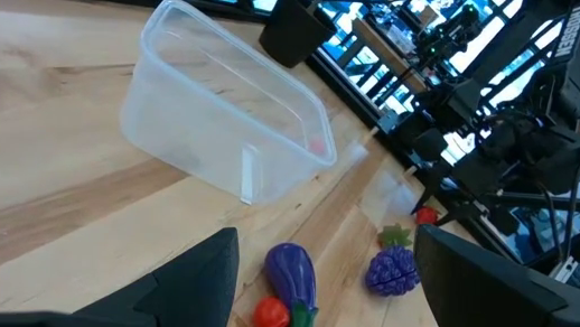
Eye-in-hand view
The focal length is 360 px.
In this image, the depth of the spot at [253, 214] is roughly 12.9 in.
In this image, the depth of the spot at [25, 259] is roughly 7.3 in.
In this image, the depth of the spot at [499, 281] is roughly 2.7 in.
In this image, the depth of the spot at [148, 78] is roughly 9.4 in.
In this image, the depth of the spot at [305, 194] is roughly 16.1 in.
